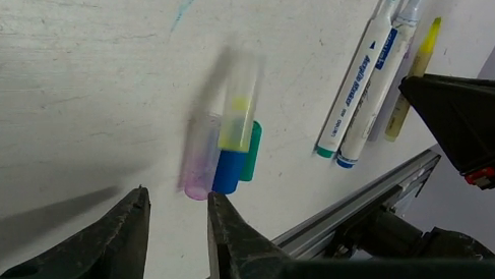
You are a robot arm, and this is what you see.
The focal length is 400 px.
**Question:** left/right distance from the fingertips to the green cap located at (x=256, y=132)
Roughly is fine. Spell it out.
**Answer:** Right by four centimetres.

**Question:** For alignment with the blue cap located at (x=232, y=161), is a left correction of the hand required?
**Answer:** No.

**Question:** After going 8 centimetres forward, am I still short of the green cap located at (x=256, y=132)?
**Answer:** No.

**Question:** How far in front of the end effector tip, along its axis, is the blue cap located at (x=232, y=161)? Roughly is fine. Spell it out.
**Answer:** Three centimetres.

